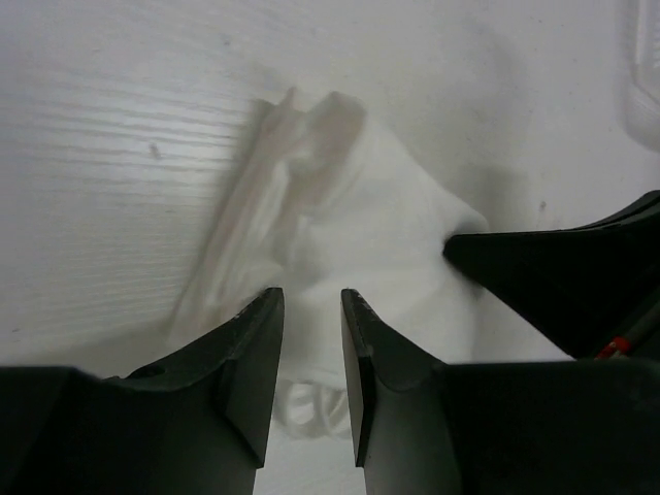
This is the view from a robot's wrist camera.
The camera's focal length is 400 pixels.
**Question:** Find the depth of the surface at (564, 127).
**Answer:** 344 millimeters.

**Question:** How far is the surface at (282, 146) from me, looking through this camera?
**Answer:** 147 millimeters.

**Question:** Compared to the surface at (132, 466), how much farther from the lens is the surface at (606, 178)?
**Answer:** 374 millimeters.

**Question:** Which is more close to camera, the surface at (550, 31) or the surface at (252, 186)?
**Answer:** The surface at (252, 186).

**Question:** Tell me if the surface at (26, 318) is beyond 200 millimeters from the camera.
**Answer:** Nope.

